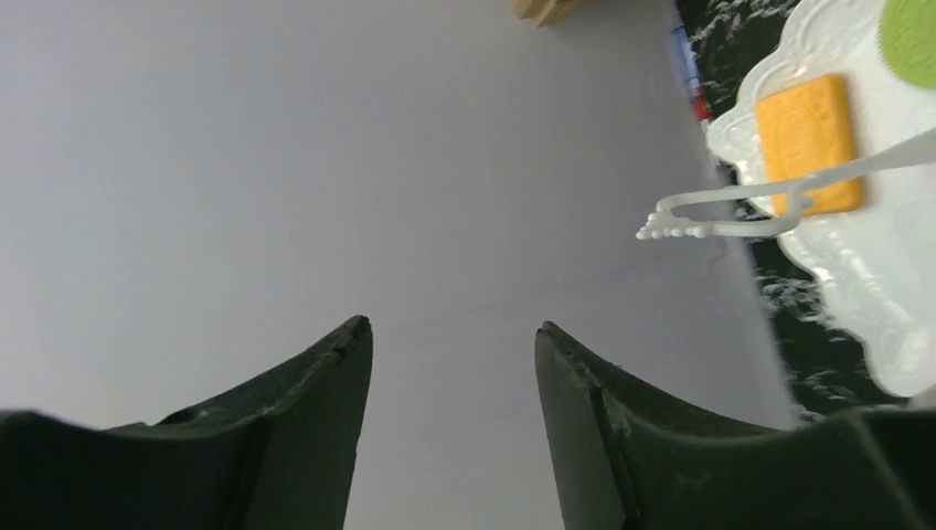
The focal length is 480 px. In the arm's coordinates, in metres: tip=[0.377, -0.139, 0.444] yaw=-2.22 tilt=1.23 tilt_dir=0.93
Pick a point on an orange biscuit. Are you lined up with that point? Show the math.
Orange biscuit: at (804, 120)
Where the gripper would land if it went straight down: (875, 200)
Error right in the image ≈ -0.040 m
Error up in the image ≈ 0.013 m
Image right, in the arm's axes = (cos(yaw), sin(yaw)) = (cos(-2.22), sin(-2.22)) = (-0.605, -0.797)
Image up, in the arm's axes = (-sin(yaw), cos(yaw)) = (0.797, -0.605)
Move = error right × image right + error up × image up = -0.040 × (-0.605, -0.797) + 0.013 × (0.797, -0.605) = (0.035, 0.024) m
Target = tip + move = (0.377, -0.139) + (0.035, 0.024) = (0.412, -0.115) m
Length of the move = √(0.035² + 0.024²) = 0.042 m
Lined up (within 0.02 m)? 0.042 ≥ 0.02, so no
